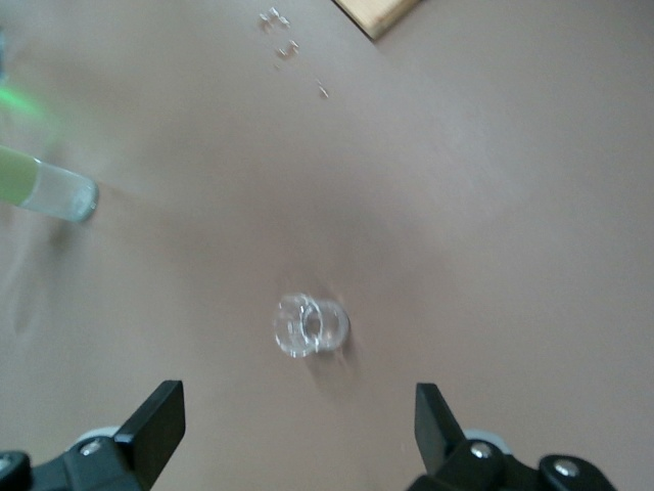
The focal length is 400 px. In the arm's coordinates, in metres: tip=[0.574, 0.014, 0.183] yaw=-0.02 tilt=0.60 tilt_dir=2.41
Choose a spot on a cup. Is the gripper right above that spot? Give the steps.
Cup: at (310, 324)
Spot straight below the gripper: (420, 371)
Error right in the image ≈ -0.100 m
Error up in the image ≈ 0.042 m
Image right, in the arm's axes = (cos(yaw), sin(yaw)) = (cos(-0.02), sin(-0.02)) = (1.000, -0.020)
Image up, in the arm's axes = (-sin(yaw), cos(yaw)) = (0.020, 1.000)
Move = error right · image right + error up · image up = -0.100 · (1.000, -0.020) + 0.042 · (0.020, 1.000) = (-0.099, 0.044) m
Goal = tip + move = (0.574, 0.014) + (-0.099, 0.044) = (0.475, 0.058) m
Distance to move = √((-0.099)² + 0.044²) = 0.108 m
Lined up (within 0.02 m)? 0.108 ≥ 0.02, so no
